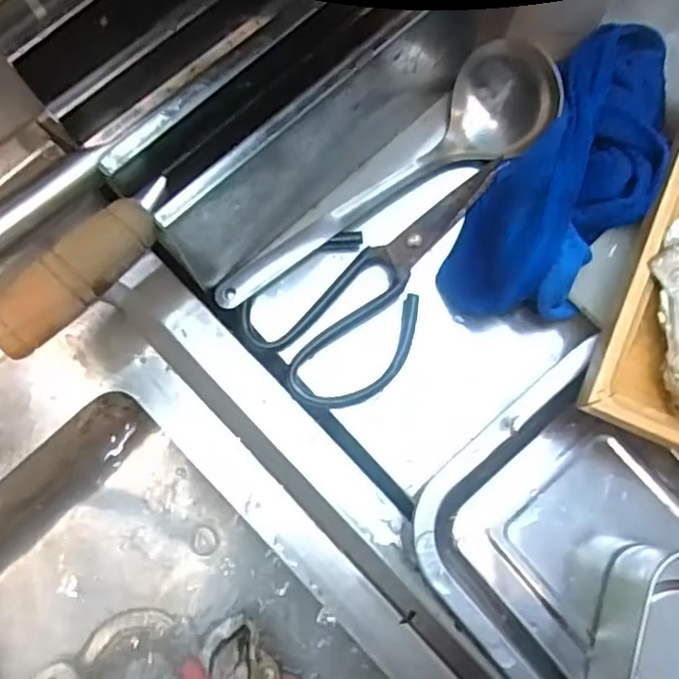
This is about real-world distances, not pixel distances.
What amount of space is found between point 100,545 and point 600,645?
1.166ft

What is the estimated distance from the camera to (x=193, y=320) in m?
0.403

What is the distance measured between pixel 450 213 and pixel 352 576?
0.225m

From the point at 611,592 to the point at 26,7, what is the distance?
42.6 centimetres

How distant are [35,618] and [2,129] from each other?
1.184 ft

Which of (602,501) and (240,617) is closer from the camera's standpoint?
(602,501)

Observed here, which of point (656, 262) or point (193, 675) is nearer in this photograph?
point (656, 262)

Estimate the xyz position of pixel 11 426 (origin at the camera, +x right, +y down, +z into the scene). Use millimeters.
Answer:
(-197, 52, 397)

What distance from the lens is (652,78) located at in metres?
0.416

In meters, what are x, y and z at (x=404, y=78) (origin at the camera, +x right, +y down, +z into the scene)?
(0.039, -0.159, 0.401)

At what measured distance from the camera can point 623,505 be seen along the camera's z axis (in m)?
0.385

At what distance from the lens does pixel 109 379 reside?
1.316 feet

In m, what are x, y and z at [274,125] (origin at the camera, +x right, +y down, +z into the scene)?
(-0.030, -0.099, 0.305)

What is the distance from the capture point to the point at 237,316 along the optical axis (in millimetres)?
396

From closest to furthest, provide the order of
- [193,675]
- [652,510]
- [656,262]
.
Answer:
[656,262] < [652,510] < [193,675]

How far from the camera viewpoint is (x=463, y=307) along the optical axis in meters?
0.398

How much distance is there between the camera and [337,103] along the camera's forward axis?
1.280ft

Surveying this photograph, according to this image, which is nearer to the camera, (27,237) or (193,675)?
(27,237)

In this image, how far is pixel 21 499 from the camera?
1.518 feet

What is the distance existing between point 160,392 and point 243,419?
5.6 centimetres

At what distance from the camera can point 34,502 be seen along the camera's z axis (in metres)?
0.480

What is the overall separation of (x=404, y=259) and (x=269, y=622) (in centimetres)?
28.0

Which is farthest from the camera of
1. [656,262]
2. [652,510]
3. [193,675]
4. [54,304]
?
[193,675]
